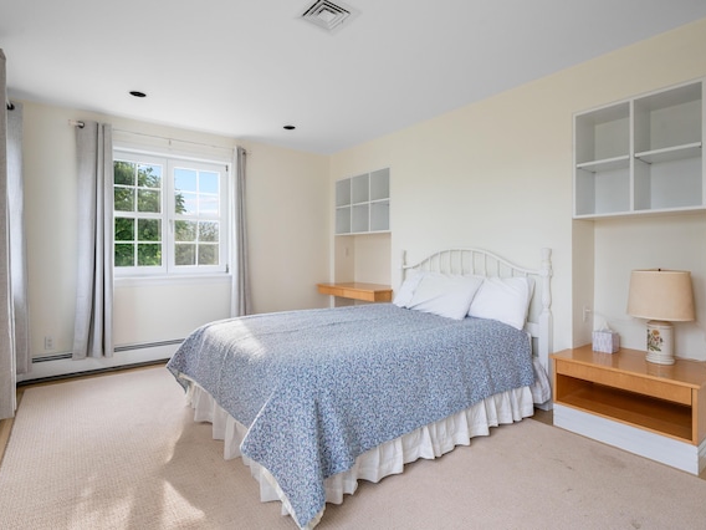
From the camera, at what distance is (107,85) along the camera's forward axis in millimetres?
3080

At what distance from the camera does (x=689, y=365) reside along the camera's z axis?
2322 millimetres

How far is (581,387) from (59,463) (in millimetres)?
3237

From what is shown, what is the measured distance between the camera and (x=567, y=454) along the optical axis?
2.20 metres

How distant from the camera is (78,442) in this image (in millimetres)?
2371

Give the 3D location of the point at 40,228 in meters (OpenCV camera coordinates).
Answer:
(-2.77, -0.32, 3.49)

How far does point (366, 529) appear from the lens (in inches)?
63.8

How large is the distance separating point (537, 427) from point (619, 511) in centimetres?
84

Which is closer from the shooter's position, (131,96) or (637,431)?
(637,431)

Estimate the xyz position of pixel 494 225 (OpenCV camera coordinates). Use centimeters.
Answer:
(117, -33, 327)

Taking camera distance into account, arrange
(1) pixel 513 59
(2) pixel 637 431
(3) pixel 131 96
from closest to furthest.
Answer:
(2) pixel 637 431
(1) pixel 513 59
(3) pixel 131 96

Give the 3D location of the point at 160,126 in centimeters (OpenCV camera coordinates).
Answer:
(-197, -142, 404)

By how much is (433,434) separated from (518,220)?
179cm

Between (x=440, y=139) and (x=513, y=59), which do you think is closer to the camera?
(x=513, y=59)

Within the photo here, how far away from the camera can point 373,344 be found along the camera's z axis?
2150mm

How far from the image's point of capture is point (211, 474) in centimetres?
203

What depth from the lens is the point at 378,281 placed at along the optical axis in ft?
16.1

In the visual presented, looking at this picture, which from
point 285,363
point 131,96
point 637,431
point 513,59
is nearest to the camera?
point 285,363

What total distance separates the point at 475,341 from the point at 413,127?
2444mm

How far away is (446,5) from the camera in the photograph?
209 centimetres

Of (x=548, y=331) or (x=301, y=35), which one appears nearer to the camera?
(x=301, y=35)

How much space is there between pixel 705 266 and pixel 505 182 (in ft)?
4.54

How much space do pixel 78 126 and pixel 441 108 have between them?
10.8 ft
